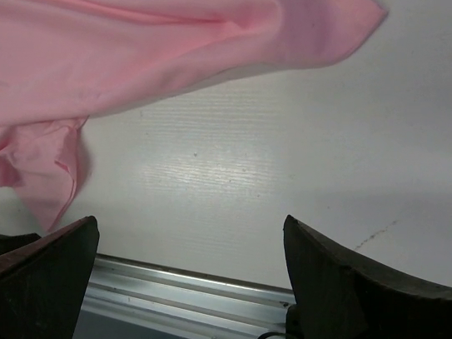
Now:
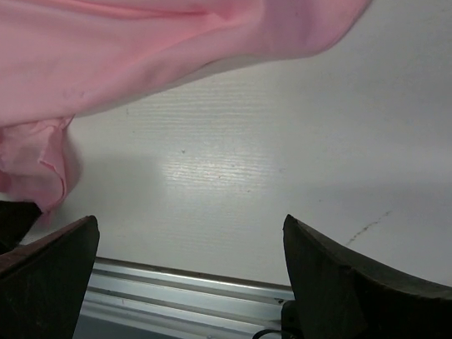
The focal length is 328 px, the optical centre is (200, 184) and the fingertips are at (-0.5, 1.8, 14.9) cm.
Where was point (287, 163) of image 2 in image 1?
[297, 169]
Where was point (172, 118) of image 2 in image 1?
[186, 122]
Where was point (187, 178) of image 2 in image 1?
[198, 181]
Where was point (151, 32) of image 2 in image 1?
[169, 37]
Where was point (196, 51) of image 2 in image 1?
[213, 57]
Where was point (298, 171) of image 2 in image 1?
[308, 178]
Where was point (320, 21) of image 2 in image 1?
[335, 33]
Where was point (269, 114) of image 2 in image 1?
[282, 121]
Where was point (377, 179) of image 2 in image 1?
[387, 188]
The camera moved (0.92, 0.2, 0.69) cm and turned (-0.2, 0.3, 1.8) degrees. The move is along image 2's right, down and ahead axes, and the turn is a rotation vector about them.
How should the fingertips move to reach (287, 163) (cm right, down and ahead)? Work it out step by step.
In image 1: (297, 169)
Lens distortion: small
Corrected for the turn = (297, 169) rotated by (0.2, -0.3, -1.8) degrees = (295, 165)
Parallax in x = 295 - 287 = 8 px, too small to triangulate
Depth by eye ≈ 29.4 cm
Right of the camera = (x - centre x) * depth / focal length = (287 - 200) * 29.4 / 328 = 7.8 cm
Down from the camera = (y - centre y) * depth / focal length = (163 - 184) * 29.4 / 328 = -1.9 cm
From the fingertips = (right, down, depth) - fingertips = (7.8, -1.9, 29.4) - (-0.5, 1.8, 14.9) = (8.3, -3.7, 14.5) cm
Between the fingers? no
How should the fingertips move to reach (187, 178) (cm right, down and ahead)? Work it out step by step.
In image 1: (198, 181)
Lens distortion: small
Corrected for the turn = (198, 181) rotated by (0.2, -0.3, -1.8) degrees = (196, 180)
Parallax in x = 196 - 187 = 9 px, too small to triangulate
Depth by eye ≈ 33.9 cm
Right of the camera = (x - centre x) * depth / focal length = (187 - 200) * 33.9 / 328 = -1.3 cm
Down from the camera = (y - centre y) * depth / focal length = (178 - 184) * 33.9 / 328 = -0.6 cm
From the fingertips = (right, down, depth) - fingertips = (-1.3, -0.6, 33.9) - (-0.5, 1.8, 14.9) = (-0.8, -2.4, 19.0) cm
Between the fingers? no
